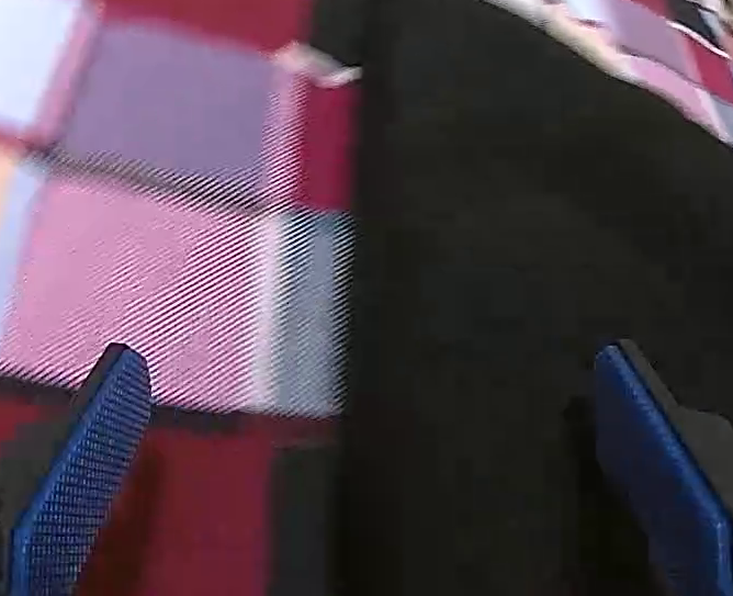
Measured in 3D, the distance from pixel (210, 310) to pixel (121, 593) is 7.4 cm.
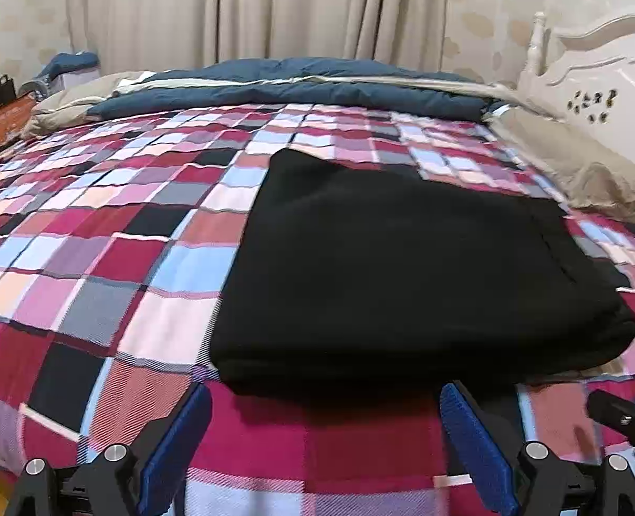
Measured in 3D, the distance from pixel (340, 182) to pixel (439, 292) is 13.2 cm.
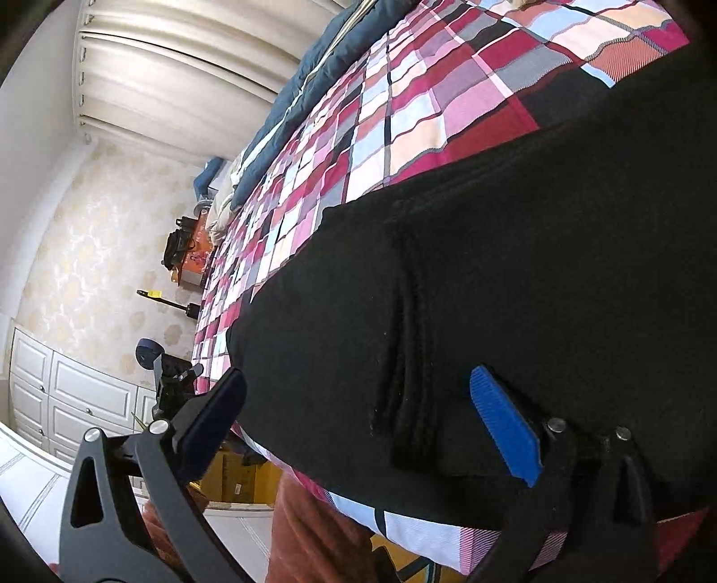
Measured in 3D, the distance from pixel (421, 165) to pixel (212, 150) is 221.0 cm.
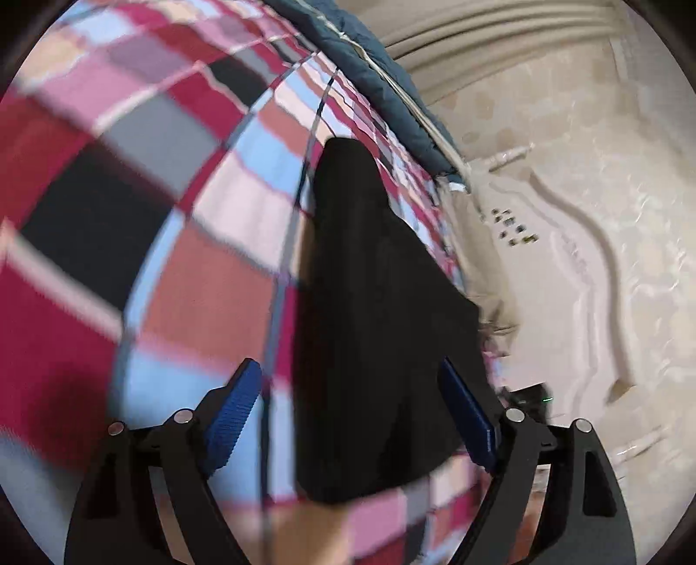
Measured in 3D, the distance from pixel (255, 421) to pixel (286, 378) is 2.9 cm.
